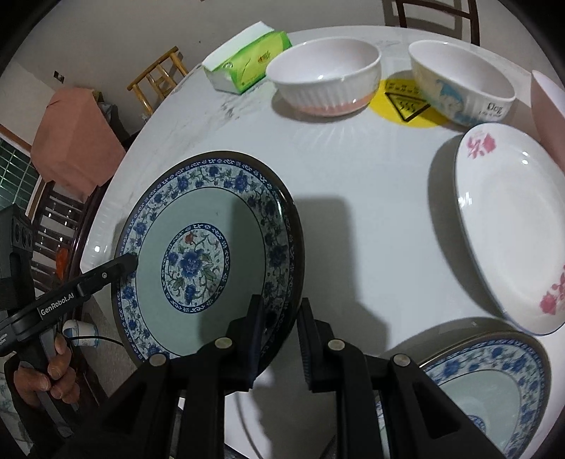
Could you figure out which of the surface at (x=248, y=403) and the surface at (x=298, y=127) is farther away? surface at (x=298, y=127)
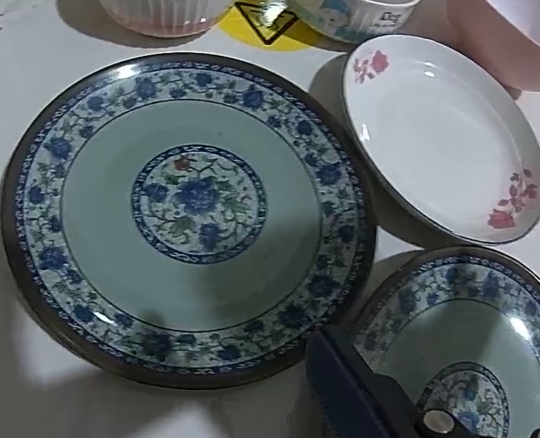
Could you figure out which of the surface at (x=158, y=30) and the surface at (x=273, y=329) is farther away? surface at (x=158, y=30)
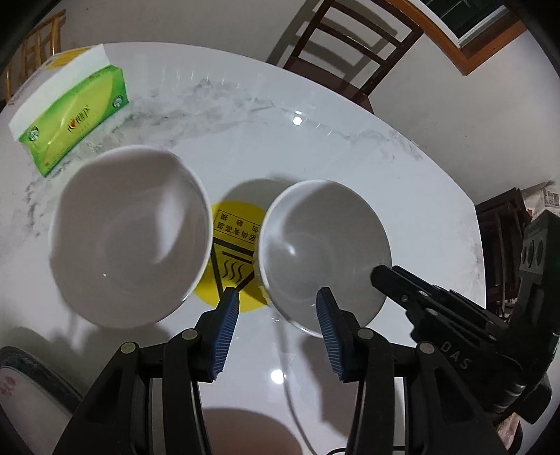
Could you figure out which of the surface at (x=114, y=202) and the surface at (x=313, y=280) is farther away? surface at (x=313, y=280)
